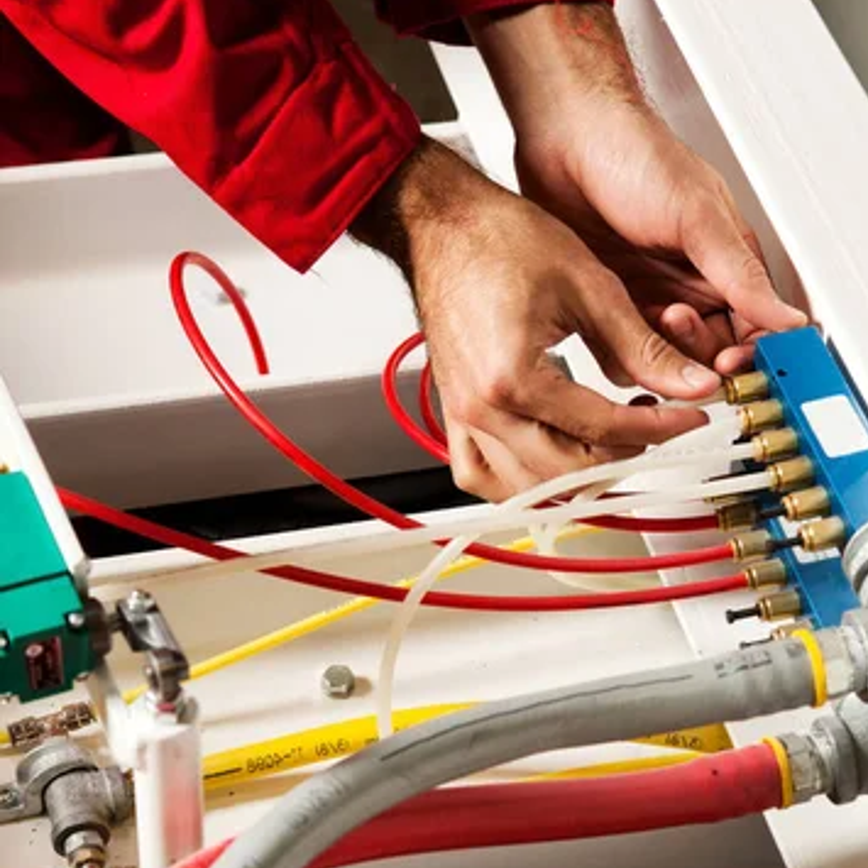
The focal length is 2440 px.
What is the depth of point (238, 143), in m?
1.388
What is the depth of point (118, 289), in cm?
166.3
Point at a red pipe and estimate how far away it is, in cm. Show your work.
Location: (387, 590)
Edges: (64, 507), (739, 590)
Apparent span = √((739 - 64)² + (590 - 507)²) = 680 px
True span ≈ 36.7 cm
Depth = focal length · true span / apparent span = 2440 · 36.7 / 680 = 131.7 cm
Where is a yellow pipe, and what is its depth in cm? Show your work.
Location: (365, 734)
Edges: (204, 764), (727, 734)
Apparent span = √((727 - 204)² + (764 - 734)²) = 524 px
True span ≈ 28.1 cm
Depth = focal length · true span / apparent span = 2440 · 28.1 / 524 = 130.8 cm
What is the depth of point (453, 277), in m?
1.332
